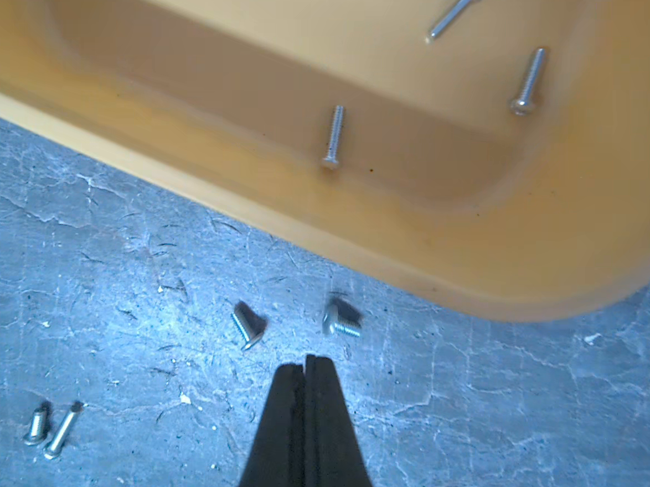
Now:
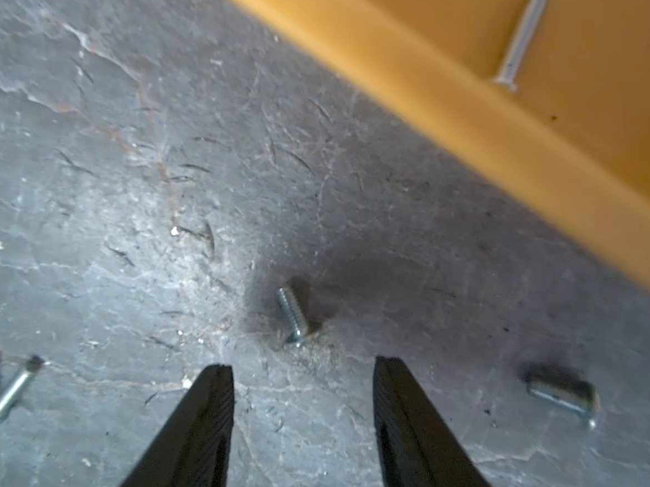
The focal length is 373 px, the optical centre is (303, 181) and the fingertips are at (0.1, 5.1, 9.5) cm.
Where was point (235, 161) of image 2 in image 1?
[191, 235]
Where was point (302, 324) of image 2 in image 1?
[252, 336]
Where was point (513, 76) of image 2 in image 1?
[334, 155]
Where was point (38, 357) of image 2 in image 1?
[78, 402]
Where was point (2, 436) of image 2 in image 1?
[57, 472]
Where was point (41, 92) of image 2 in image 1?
[66, 217]
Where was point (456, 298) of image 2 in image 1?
[348, 295]
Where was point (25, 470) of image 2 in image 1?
out of view
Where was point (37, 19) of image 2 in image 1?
[61, 174]
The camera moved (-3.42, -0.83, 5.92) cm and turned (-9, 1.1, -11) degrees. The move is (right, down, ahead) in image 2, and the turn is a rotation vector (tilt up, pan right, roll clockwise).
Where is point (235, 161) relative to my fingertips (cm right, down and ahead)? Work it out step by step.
Same point in image 1: (191, 235)
Lens distortion: small
Corrected for the turn = (191, 235) rotated by (9, -1.1, 11) degrees = (181, 154)
Parallax in x = 181 − 235 = -54 px
Pixels from centre = 181 − 303 = -122 px
Depth = (focal length × move right − pixels from centre × move ahead) / parallax = (373 × (-3.42) − (-122) × 5.92) / (-54) = (-1275.66 − (-722.24)) / (-54) = -553.42 / (-54) = 10.2 cm
Right of the camera = (x − centre x) × depth / focal length = (235 − 303) × 10.2 / 373 = -1.9 cm
Down from the camera = (y − centre y) × depth / focal length = (161 − 181) × 10.2 / 373 = -0.5 cm
From the fingertips = (right, down, depth) − fingertips = (-1.9, -0.5, 10.2) − (0.1, 5.1, 9.5) = (-2.0, -5.6, 0.7) cm
Between the fingers? no
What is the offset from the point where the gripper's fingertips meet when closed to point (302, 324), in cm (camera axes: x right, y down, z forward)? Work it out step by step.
Same point in image 1: (252, 336)
Lens distortion: small
Corrected for the turn = (252, 336) rotated by (9, -1.1, 11) degrees = (225, 259)
Parallax in x = 225 − 302 = -77 px
Pixels from centre = 225 − 303 = -78 px
Depth = (focal length × move right − pixels from centre × move ahead) / parallax = (373 × (-3.42) − (-78) × 5.92) / (-77) = (-1275.66 − (-461.76)) / (-77) = -813.9 / (-77) = 10.6 cm
Right of the camera ≈ 0.0 cm
Down from the camera ≈ 3.8 cm
From the fingertips = (right, down, depth) − fingertips = (0.0, 3.8, 10.6) − (0.1, 5.1, 9.5) = (-0.1, -1.3, 1.1) cm
Between the fingers? no
